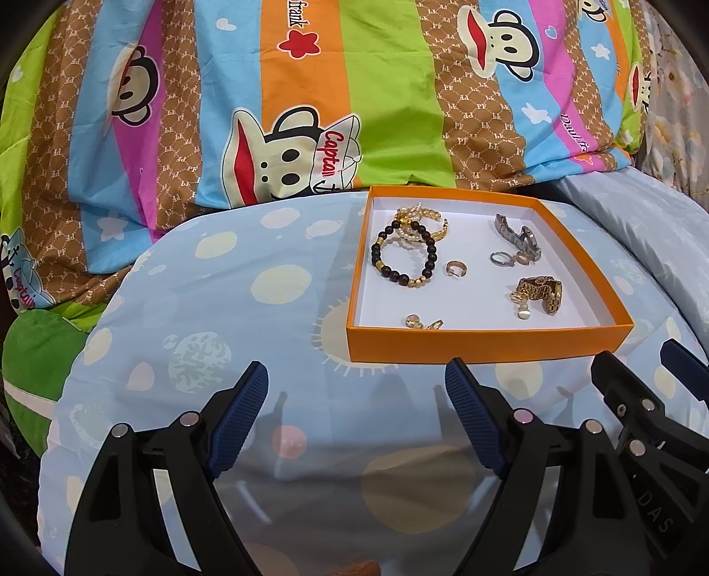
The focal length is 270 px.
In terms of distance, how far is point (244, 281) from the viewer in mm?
222

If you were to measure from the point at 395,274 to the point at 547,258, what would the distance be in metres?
0.166

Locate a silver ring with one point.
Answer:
(501, 258)

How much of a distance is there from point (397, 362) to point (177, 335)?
0.164 metres

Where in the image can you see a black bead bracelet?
(402, 258)

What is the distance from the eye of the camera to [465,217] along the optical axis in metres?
0.284

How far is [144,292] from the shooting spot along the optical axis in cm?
22.2

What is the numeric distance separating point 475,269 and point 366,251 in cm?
9.6

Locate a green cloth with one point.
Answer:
(32, 354)

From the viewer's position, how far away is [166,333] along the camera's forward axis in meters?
0.181

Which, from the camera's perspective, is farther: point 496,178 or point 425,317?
point 496,178

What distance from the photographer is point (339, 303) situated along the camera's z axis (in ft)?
0.646

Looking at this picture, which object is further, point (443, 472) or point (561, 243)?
point (561, 243)

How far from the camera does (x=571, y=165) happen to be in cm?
33.9

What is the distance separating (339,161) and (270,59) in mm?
210

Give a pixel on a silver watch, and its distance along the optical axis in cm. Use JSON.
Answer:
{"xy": [518, 237], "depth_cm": 23.6}

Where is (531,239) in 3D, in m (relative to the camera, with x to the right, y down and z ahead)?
(0.172, -0.047, 0.221)

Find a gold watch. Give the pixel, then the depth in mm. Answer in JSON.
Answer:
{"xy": [539, 289], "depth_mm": 179}

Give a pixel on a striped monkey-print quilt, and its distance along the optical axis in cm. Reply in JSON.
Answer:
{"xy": [309, 111], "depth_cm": 33.6}

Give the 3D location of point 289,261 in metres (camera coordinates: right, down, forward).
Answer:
(-0.058, -0.023, 0.238)

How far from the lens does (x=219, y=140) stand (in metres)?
0.335

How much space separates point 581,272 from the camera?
18.5cm

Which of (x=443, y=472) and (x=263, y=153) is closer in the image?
(x=443, y=472)
